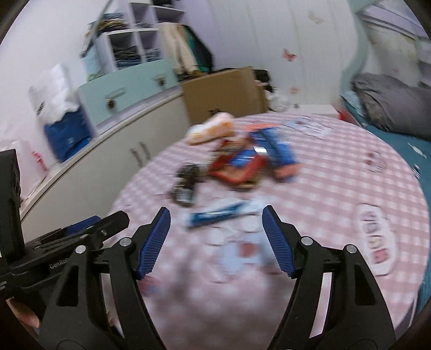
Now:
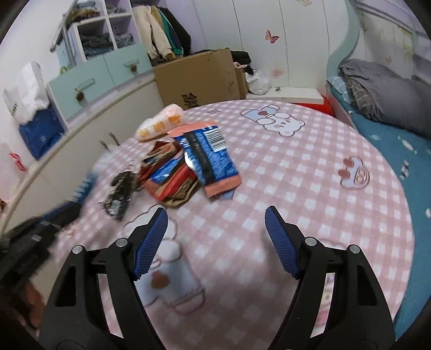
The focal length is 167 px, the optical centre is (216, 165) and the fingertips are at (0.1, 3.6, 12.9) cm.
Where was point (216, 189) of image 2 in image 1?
[285, 172]
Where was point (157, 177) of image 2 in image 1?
[237, 162]
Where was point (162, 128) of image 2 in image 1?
[215, 132]
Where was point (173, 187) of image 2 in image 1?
[250, 171]
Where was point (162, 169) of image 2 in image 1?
[238, 157]
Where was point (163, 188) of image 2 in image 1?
[241, 172]
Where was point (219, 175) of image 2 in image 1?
[288, 160]
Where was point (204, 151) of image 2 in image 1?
[272, 144]
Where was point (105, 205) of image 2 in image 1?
[173, 193]
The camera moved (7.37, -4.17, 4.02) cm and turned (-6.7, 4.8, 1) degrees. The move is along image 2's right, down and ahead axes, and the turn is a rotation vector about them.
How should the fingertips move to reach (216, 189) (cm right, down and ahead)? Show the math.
Match in image 1: (285, 172)
Lens distortion: too large to triangulate
Depth ≈ 17.6 cm
Right of the camera = (x − centre x) × depth ÷ focal length = (216 − 216) × 17.6 ÷ 167 = 0.0 cm
Down from the camera = (y − centre y) × depth ÷ focal length = (189 − 165) × 17.6 ÷ 167 = 2.5 cm
From the fingertips = (right, down, depth) − fingertips = (0.0, 2.5, 17.6) − (0.1, 3.6, 12.9) = (-0.1, -1.1, 4.7) cm
Would closing now pinch that exact spot? no
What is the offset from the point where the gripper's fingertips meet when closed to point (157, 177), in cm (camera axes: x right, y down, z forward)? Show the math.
Match in image 1: (237, 162)
Lens distortion: small
Without the rotation = (237, 162) rotated by (6.7, -4.8, -1) degrees = (223, 142)
Disparity in x = 223 − 157 = 66 px
Pixels from centre = 223 − 216 = 7 px
Depth = (focal length × move right − pixels from centre × move ahead) ÷ disparity = (167 × 7.37 − 7 × 4.02) ÷ 66 = (1230.79 − 28.14) ÷ 66 = 1202.65 ÷ 66 = 18.2 cm
Right of the camera ≈ -6.7 cm
Down from the camera ≈ 1.4 cm
From the fingertips = (right, down, depth) − fingertips = (-6.7, 1.4, 18.2) − (0.1, 3.6, 12.9) = (-6.8, -2.2, 5.3) cm
Would closing now pinch that exact spot? no
